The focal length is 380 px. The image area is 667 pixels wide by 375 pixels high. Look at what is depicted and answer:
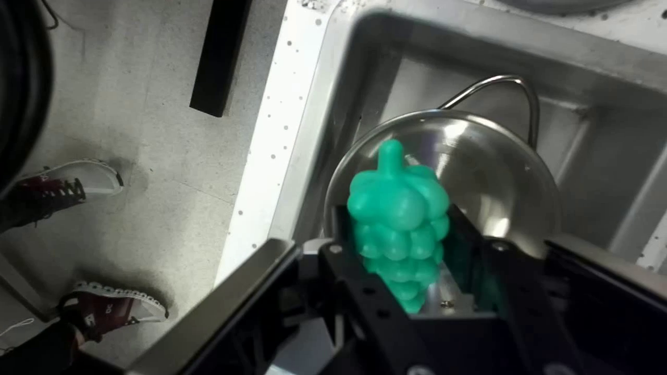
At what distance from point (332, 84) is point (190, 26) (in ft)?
2.328

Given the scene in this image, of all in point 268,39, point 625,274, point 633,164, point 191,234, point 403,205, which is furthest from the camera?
point 191,234

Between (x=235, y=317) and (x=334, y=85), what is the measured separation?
0.479 feet

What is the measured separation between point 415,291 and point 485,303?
0.146 ft

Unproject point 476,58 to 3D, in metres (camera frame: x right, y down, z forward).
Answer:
(0.079, -0.070, 0.209)

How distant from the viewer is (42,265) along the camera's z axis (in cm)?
101.5

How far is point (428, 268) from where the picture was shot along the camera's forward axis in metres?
0.149

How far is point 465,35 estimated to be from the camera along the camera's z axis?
186 millimetres

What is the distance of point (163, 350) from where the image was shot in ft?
0.259

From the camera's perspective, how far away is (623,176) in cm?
19.7

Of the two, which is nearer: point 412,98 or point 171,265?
point 412,98

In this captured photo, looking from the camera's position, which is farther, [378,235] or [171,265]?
[171,265]

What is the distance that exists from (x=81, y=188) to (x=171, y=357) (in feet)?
2.805

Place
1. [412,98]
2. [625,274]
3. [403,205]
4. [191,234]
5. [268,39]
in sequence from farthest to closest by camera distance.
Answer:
[191,234] → [268,39] → [412,98] → [403,205] → [625,274]

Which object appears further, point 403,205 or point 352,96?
point 352,96

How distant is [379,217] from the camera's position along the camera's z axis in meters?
0.146

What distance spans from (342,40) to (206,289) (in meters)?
0.865

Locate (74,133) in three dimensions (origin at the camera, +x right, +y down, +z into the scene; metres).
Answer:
(-0.612, -0.130, 0.909)

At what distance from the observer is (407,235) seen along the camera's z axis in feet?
0.471

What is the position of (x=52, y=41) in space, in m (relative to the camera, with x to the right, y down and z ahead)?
(-0.638, -0.333, 0.873)

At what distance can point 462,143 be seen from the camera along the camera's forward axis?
8.23 inches

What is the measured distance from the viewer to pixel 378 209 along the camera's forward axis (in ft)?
0.477

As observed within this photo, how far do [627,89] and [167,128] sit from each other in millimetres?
852
